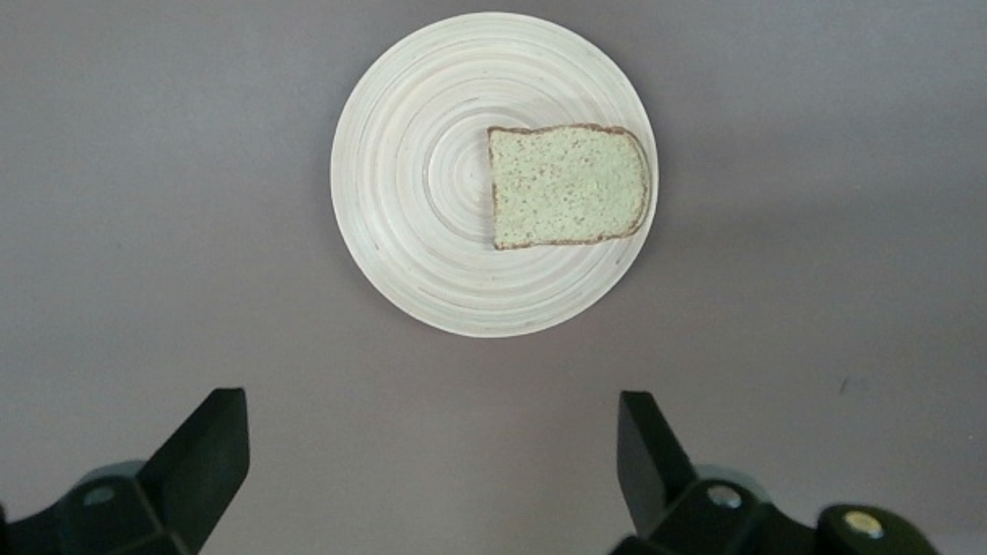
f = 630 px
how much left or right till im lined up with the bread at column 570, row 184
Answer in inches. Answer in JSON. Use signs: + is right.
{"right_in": 4}
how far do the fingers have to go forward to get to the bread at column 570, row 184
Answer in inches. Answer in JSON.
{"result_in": 16}
